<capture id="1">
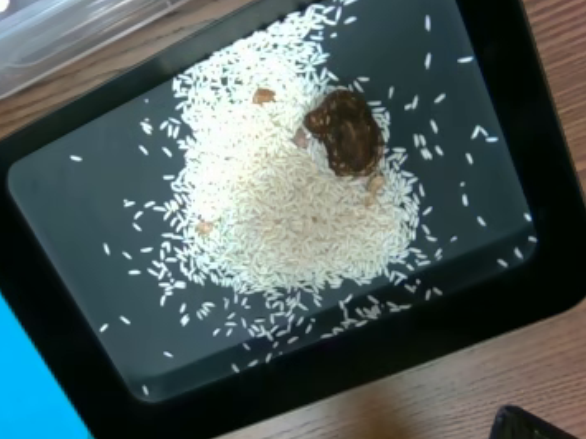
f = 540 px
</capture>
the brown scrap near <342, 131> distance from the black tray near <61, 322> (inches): 7
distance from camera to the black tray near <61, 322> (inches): 11
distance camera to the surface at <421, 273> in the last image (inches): 12
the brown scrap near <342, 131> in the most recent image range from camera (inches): 10
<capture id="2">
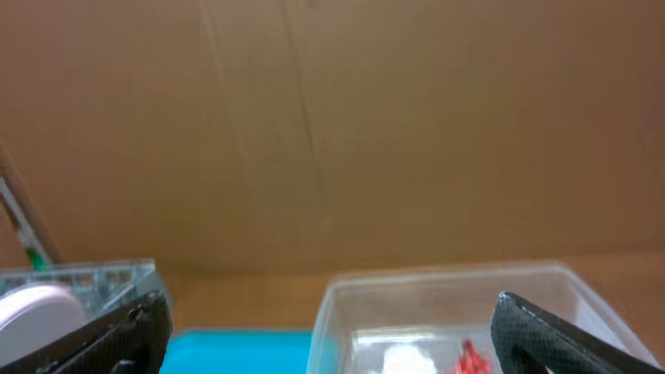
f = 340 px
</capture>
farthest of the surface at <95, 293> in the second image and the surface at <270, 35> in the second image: surface at <95, 293> in the second image
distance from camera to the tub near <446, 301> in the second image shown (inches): 19
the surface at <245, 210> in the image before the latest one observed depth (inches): 11
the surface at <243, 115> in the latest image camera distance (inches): 25
